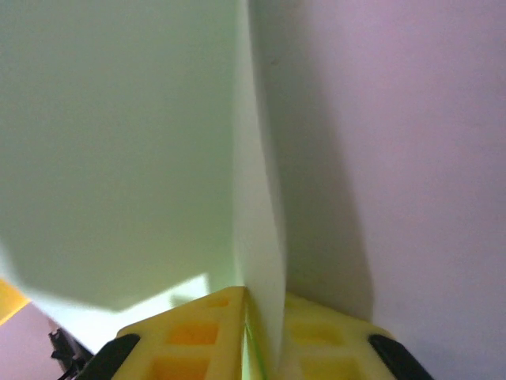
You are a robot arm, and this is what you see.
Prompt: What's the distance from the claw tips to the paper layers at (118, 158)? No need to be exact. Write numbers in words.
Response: Fifty-nine millimetres

